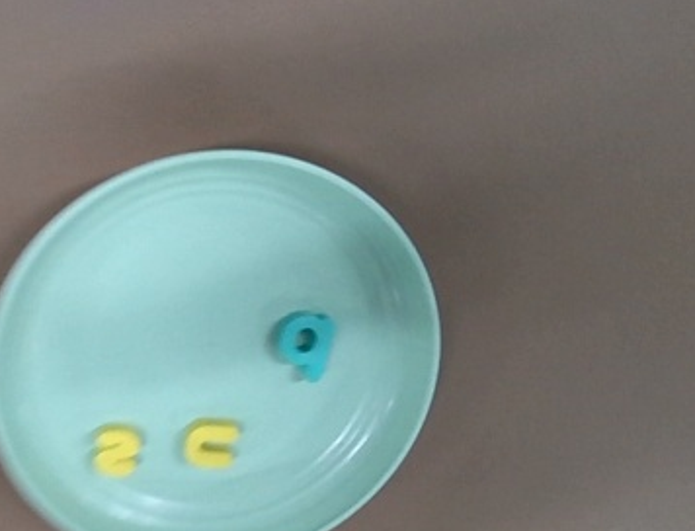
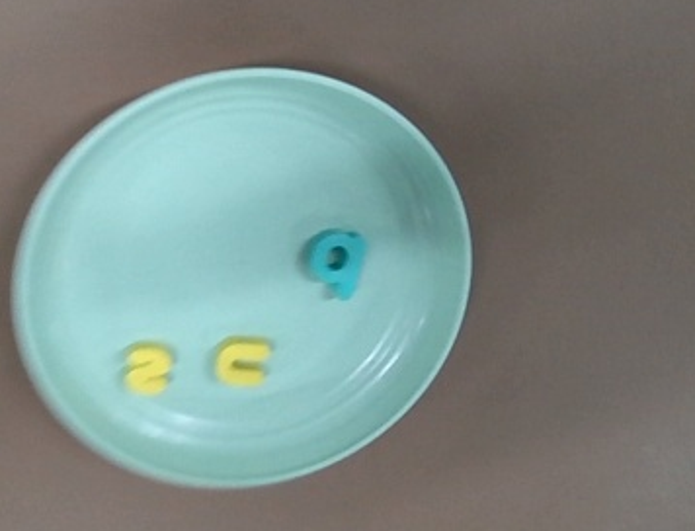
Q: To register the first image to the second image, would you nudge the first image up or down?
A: up
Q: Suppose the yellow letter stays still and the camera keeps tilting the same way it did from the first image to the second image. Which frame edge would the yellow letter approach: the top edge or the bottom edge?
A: the top edge
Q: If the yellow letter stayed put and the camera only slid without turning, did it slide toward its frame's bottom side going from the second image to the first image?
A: no
